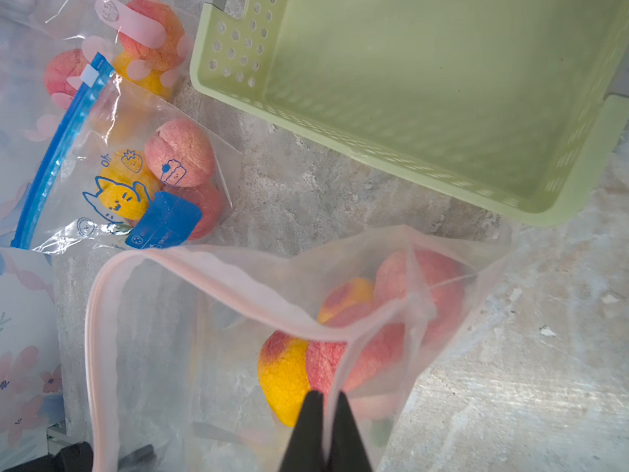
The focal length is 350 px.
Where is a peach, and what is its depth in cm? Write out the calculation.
Pixel: (180, 159)
Endpoints: (149, 168), (209, 142)
Span in pixels = √((209 - 149)² + (168 - 142)²) = 65 px
True span ≈ 5.8 cm
Depth = focal length · true span / span in pixels = 350 · 5.8 / 65 = 31.2 cm
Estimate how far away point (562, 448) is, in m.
0.243
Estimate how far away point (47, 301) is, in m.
0.667
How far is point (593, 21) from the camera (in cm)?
23.4
